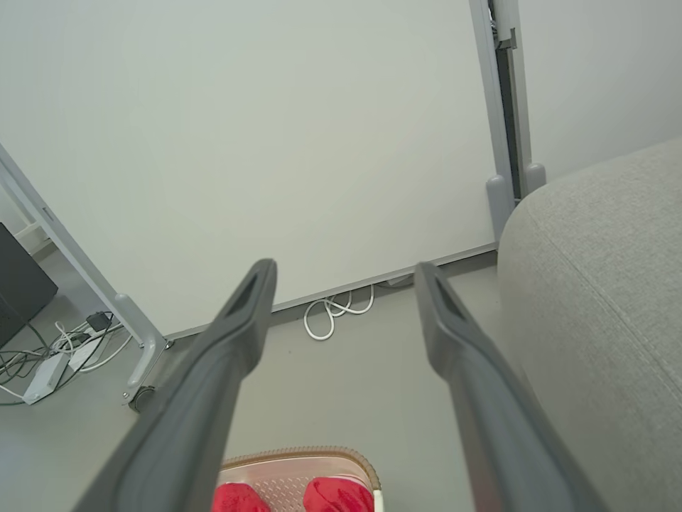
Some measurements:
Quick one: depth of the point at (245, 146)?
About 696 mm.
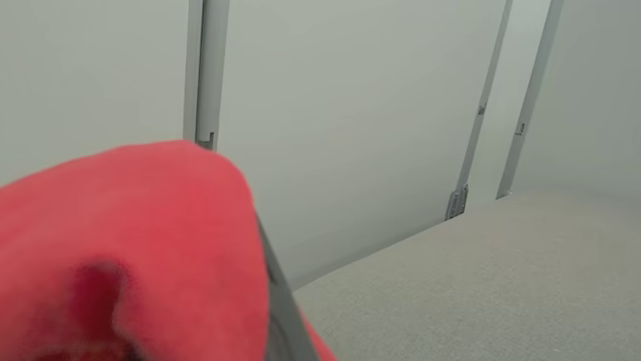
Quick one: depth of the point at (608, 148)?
About 1344 mm.
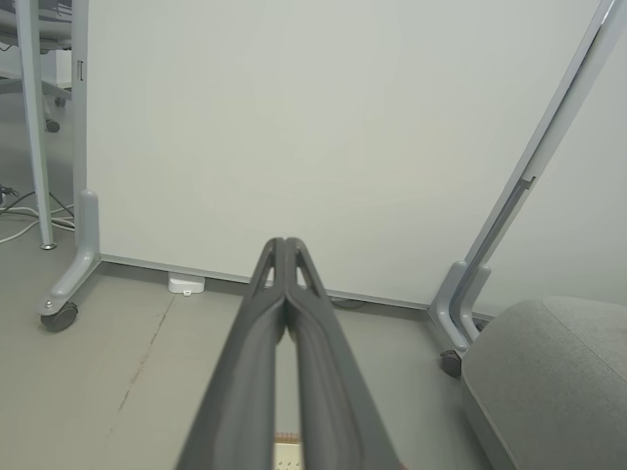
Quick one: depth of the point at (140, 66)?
About 580 mm.
